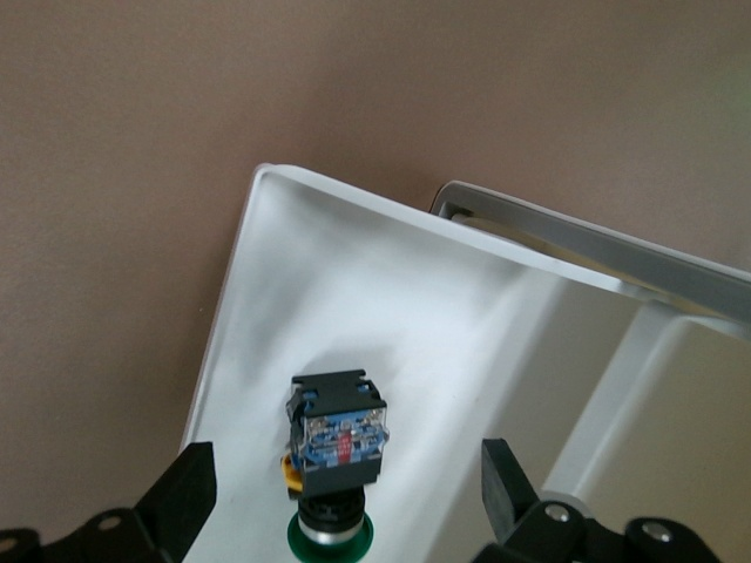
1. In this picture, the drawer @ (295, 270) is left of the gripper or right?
left
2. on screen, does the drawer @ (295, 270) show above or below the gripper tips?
above
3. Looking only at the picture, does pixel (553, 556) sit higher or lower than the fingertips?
lower
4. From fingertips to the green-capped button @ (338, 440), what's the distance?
0.021 meters
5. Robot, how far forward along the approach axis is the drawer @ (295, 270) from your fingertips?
0.023 meters
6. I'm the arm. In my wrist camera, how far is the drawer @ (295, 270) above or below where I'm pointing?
0.063 meters up
